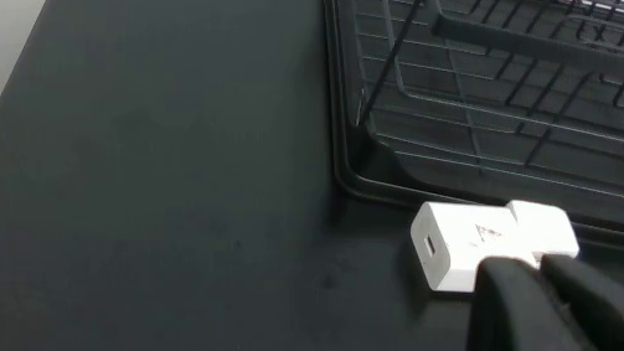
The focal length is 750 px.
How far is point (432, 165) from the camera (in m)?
0.49
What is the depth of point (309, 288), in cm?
41.9
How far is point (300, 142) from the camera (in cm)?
52.1
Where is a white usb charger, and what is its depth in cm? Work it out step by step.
Position in the image: (486, 242)
Opposite edges: (413, 248), (578, 246)
Span in pixels = sqrt((578 - 413)^2 + (248 - 246)^2) = 165 px
Real span ≈ 9.8 cm
Distance = focal length * real span / span in pixels = 750 * 9.8 / 165 = 44.5 cm
